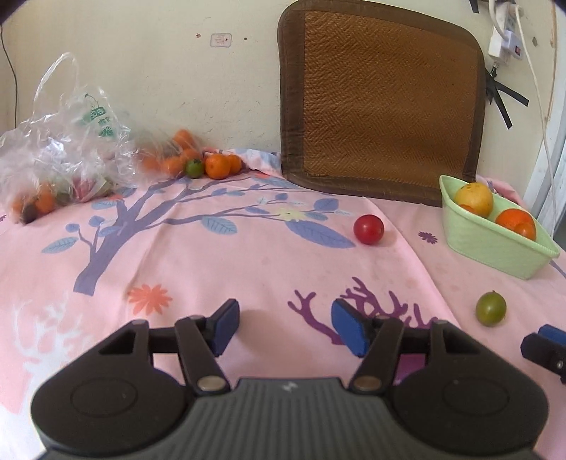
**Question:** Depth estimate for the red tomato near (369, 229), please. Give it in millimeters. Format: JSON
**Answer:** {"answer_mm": 239}

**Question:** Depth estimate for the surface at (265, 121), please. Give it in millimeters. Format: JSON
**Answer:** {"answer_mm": 402}

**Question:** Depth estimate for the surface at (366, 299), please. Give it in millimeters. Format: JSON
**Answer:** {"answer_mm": 188}

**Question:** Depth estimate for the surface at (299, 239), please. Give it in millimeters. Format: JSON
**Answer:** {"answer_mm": 246}

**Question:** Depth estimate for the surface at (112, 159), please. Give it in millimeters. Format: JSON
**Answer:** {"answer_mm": 284}

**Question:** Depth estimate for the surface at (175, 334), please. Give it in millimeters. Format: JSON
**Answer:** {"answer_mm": 91}

